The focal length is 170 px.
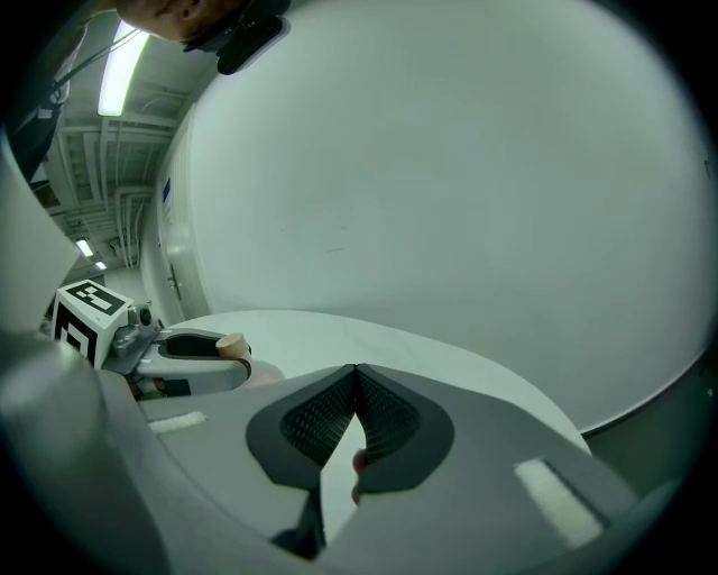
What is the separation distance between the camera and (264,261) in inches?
19.66

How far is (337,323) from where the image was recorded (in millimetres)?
367

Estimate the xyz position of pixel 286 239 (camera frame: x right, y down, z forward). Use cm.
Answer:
(-19.9, -12.6, 44.4)

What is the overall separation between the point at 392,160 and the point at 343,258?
239 millimetres

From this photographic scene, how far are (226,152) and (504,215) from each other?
895mm

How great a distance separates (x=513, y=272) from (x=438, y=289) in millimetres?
157

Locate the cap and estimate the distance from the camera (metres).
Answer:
[230, 344], 0.126 metres

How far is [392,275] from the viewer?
0.361 meters

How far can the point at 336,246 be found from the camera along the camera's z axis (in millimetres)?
394

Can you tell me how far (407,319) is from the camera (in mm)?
372

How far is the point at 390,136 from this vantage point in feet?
0.919

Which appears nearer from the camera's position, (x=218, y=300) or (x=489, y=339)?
(x=489, y=339)

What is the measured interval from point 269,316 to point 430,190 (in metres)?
0.537

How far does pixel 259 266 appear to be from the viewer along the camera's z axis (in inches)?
20.26

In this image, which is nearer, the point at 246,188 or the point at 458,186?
the point at 458,186

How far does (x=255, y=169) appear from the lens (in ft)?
1.386

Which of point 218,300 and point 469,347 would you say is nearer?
point 469,347

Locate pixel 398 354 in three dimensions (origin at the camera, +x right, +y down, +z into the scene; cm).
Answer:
(6.3, 10.7, 24.7)
